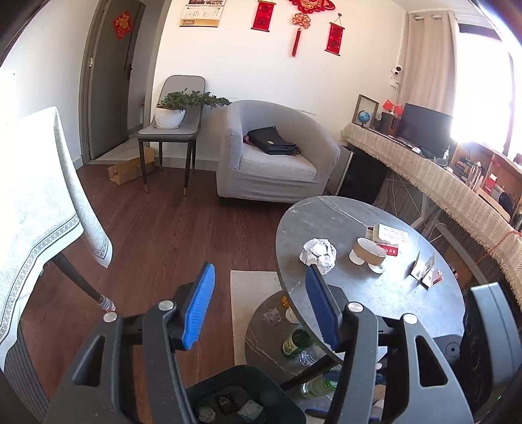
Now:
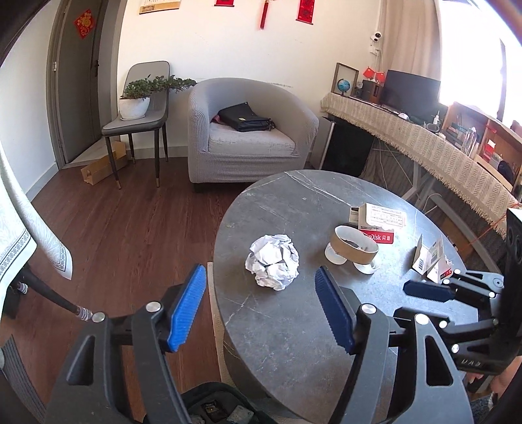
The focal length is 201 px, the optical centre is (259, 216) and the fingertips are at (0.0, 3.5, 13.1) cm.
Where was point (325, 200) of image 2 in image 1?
[348, 221]
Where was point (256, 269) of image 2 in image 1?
[310, 258]
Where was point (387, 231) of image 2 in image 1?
[393, 246]
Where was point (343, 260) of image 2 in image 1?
[362, 261]
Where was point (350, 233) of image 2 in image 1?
[367, 243]
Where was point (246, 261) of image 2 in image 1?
[300, 255]
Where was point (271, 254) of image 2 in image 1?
[320, 249]
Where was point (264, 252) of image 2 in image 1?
[316, 247]
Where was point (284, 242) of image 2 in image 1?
[327, 243]
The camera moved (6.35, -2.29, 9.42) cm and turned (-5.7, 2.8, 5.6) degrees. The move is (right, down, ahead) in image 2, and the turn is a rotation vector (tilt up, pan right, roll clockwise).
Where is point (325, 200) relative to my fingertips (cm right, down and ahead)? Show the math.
Same point in image 1: (348, 221)
Lens distortion: too large to triangulate
Depth by eye ≈ 33.0 cm
Right of the camera ≈ 11.3 cm
Down from the camera ≈ -2.6 cm
Offset = (right, down, depth) − fingertips = (11.3, -2.6, 33.0) − (0.0, 3.5, 13.1) = (11.3, -6.1, 19.9) cm
Would the fingertips close on that exact spot? no
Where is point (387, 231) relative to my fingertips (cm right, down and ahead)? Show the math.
Same point in image 1: (393, 246)
Lens distortion: too large to triangulate
Depth by eye ≈ 26.8 cm
Right of the camera ≈ 20.1 cm
Down from the camera ≈ 2.4 cm
Offset = (right, down, depth) − fingertips = (20.1, 2.4, 26.8) − (0.0, 3.5, 13.1) = (20.1, -1.1, 13.7) cm
Would the fingertips close on that exact spot? no
